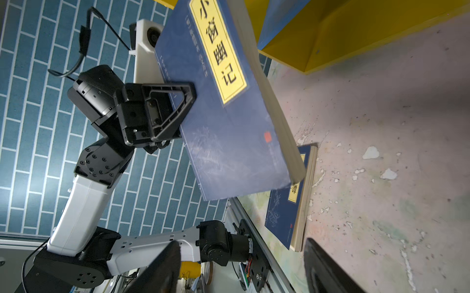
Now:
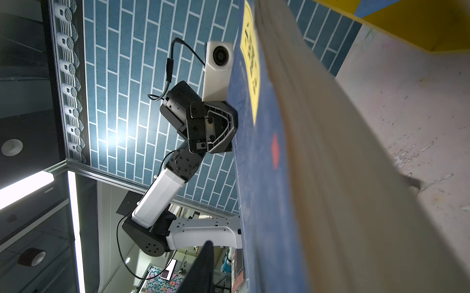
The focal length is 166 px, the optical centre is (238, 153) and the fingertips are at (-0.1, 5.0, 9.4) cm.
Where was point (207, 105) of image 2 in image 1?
[148, 86]
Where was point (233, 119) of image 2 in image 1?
[191, 89]
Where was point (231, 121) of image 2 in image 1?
[188, 91]
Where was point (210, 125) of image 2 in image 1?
[153, 109]
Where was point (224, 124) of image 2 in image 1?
[169, 107]
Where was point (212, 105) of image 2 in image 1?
[155, 84]
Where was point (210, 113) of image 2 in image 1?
[153, 93]
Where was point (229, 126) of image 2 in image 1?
[183, 99]
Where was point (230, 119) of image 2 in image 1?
[187, 90]
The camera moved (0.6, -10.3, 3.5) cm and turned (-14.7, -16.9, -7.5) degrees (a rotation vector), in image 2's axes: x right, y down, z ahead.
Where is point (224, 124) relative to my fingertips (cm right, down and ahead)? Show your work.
Same point in image 1: (169, 107)
Lens distortion: small
Without the rotation = (169, 107) rotated by (14.7, 16.9, 7.5) degrees = (227, 56)
Parallax in y = 56 - 124 = -68 px
Pixels from centre = 56 - 153 = -97 px
Depth = (focal length · move down - pixels from centre · move ahead) / parallax = (166 · (-10.3) - (-97) · 3.5) / (-68) = (-1709.8 - (-339.5)) / (-68) = -1370.3 / (-68) = 20.2 cm
Right of the camera ≈ -1.7 cm
Down from the camera ≈ -3.2 cm
From the fingertips = (right, down, depth) - fingertips = (-1.7, -3.2, 20.2) - (-0.1, 5.0, 9.4) = (-1.6, -8.2, 10.8) cm
Between the fingers? no
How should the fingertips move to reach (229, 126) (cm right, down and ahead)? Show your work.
Same point in image 1: (183, 99)
Lens distortion: small
Without the rotation = (183, 99) rotated by (14.7, 16.9, 7.5) degrees = (241, 46)
Parallax in y = 46 - 126 = -80 px
Pixels from centre = 46 - 153 = -107 px
Depth = (focal length · move down - pixels from centre · move ahead) / parallax = (166 · (-10.3) - (-107) · 3.5) / (-80) = (-1709.8 - (-374.5)) / (-80) = -1335.3 / (-80) = 16.7 cm
Right of the camera ≈ -1.0 cm
Down from the camera ≈ -2.6 cm
From the fingertips = (right, down, depth) - fingertips = (-1.0, -2.6, 16.7) - (-0.1, 5.0, 9.4) = (-0.9, -7.6, 7.3) cm
Between the fingers? no
